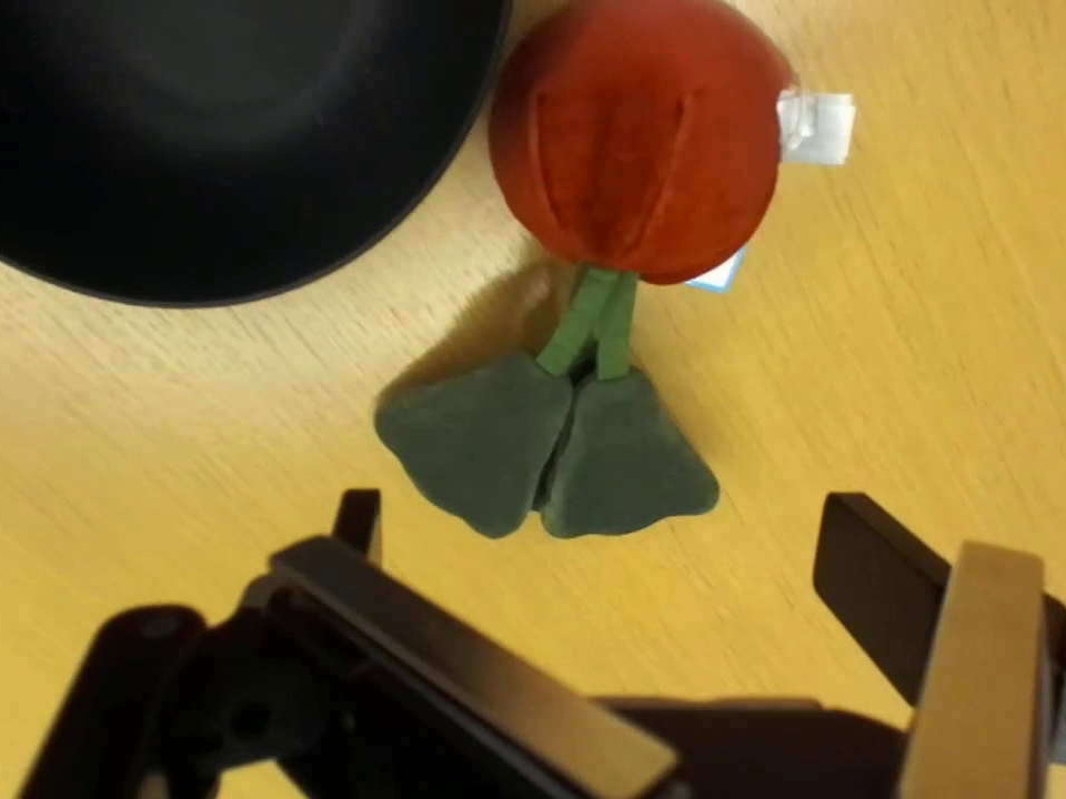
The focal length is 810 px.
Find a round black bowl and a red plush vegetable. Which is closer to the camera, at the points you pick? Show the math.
Round black bowl: pixel (171, 148), depth ≈ 26.0 cm
Red plush vegetable: pixel (635, 129), depth ≈ 20.6 cm
Depths: 20.6 < 26.0
Closer: red plush vegetable
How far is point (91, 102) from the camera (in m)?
0.253
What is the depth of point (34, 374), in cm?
30.6
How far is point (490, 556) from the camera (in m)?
0.351
